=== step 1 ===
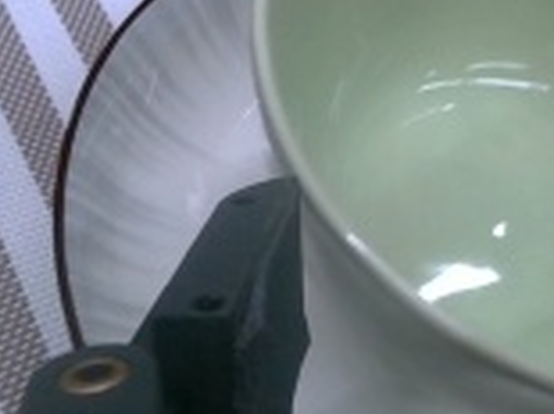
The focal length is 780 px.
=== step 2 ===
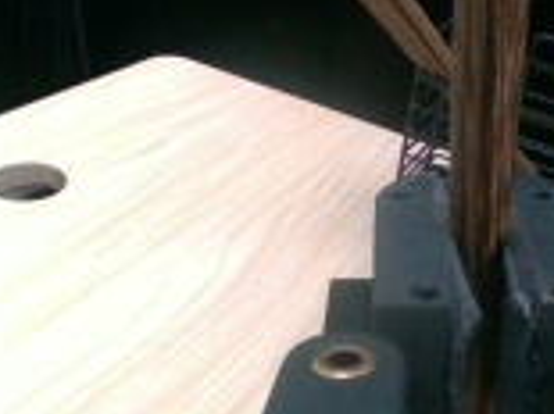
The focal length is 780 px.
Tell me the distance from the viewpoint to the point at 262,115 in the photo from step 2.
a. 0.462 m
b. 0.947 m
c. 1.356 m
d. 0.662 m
d. 0.662 m
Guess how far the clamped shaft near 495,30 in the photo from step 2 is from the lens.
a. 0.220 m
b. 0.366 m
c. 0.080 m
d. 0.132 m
c. 0.080 m
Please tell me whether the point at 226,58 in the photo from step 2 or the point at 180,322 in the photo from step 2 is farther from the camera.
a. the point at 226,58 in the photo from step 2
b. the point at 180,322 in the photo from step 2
a. the point at 226,58 in the photo from step 2
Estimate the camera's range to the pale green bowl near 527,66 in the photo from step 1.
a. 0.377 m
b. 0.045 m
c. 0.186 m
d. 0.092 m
c. 0.186 m
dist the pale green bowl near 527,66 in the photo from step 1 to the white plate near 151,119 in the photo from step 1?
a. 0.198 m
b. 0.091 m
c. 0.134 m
b. 0.091 m
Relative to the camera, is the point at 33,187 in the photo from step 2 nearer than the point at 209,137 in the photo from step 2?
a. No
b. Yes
b. Yes
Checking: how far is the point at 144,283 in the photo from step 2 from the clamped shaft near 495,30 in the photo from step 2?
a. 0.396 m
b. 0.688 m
a. 0.396 m
